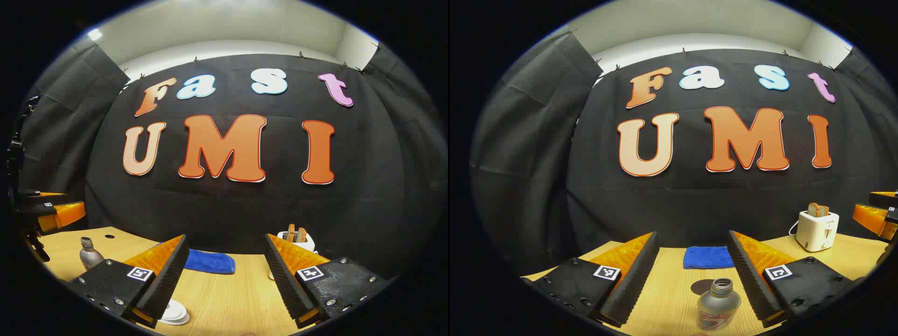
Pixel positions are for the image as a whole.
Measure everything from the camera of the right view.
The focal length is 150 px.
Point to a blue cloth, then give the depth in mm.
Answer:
(708, 257), 401 mm

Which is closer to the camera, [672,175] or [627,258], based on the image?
[627,258]

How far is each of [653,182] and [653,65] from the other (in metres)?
0.79

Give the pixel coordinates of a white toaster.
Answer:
[817, 229]

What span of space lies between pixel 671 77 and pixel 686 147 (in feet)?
1.52

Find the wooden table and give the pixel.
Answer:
(667, 298)

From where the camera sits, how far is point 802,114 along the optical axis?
0.46 metres

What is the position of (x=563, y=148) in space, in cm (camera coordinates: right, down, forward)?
(-63.6, -12.7, 67.6)

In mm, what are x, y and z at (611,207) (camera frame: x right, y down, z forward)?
(-286, 197, 616)

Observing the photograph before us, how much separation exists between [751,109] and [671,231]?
0.69 m

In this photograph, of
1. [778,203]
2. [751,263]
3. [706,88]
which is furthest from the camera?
[706,88]

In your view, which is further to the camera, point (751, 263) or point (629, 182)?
point (629, 182)

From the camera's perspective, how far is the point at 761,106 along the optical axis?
20.89 inches

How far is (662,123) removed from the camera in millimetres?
614

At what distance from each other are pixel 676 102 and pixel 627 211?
0.58m

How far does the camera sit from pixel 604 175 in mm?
635

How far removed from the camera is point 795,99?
0.48m

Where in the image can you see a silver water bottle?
[719, 305]

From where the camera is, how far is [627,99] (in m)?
0.72

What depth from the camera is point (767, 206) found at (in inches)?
20.05

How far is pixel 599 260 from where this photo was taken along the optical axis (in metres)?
0.08
